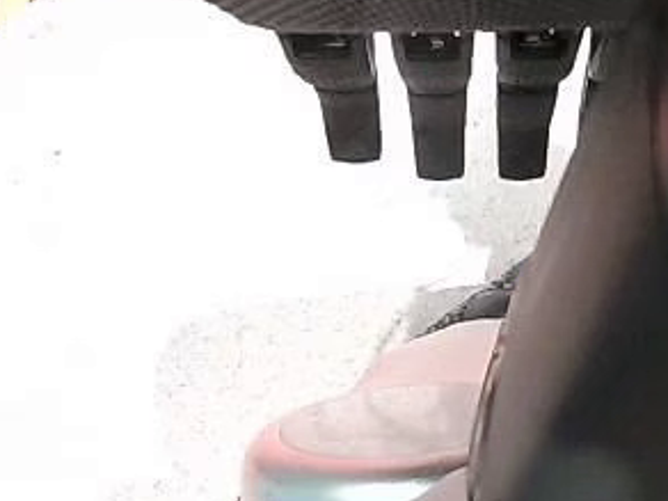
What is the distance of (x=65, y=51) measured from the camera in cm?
56.8

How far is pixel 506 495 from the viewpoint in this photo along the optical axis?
0.315ft

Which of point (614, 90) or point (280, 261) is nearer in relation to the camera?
point (614, 90)

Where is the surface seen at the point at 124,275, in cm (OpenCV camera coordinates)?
(-14.6, 1.7, 53.1)

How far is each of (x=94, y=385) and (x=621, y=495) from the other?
0.492 m

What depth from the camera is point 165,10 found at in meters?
0.553

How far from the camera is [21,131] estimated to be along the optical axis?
566 millimetres

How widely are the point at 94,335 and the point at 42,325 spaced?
0.039m

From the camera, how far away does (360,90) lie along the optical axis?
0.492 ft

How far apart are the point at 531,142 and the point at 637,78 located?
13.5 cm

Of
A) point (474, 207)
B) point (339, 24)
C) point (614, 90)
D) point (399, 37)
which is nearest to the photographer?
point (614, 90)

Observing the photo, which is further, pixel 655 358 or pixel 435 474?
pixel 435 474

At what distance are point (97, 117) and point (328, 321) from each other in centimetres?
23.6

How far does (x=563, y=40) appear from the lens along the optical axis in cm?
12.6

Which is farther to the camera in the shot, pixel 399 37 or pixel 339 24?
pixel 399 37

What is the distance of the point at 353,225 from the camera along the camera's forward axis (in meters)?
0.499

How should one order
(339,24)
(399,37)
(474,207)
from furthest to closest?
(474,207), (399,37), (339,24)

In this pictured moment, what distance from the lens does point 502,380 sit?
0.094 metres

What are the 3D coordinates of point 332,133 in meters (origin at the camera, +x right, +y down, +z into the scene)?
(0.000, -0.028, 0.168)

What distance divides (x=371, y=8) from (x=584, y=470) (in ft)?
0.194

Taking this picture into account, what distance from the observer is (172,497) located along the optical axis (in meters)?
0.502

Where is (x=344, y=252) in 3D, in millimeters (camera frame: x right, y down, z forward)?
(9, 1, 498)

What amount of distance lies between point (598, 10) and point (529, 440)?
52 millimetres
